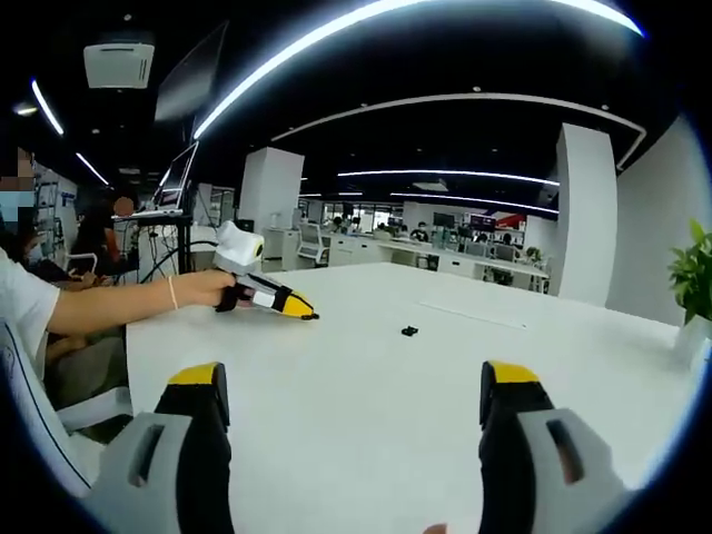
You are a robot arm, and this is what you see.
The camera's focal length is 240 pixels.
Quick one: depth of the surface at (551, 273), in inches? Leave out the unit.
92.8
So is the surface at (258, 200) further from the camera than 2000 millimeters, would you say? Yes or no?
Yes
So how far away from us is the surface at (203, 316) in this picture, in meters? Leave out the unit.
0.335
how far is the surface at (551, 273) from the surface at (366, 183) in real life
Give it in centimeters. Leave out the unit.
437.0
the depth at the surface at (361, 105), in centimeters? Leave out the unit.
292.0
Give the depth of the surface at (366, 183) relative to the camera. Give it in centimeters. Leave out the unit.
537.6
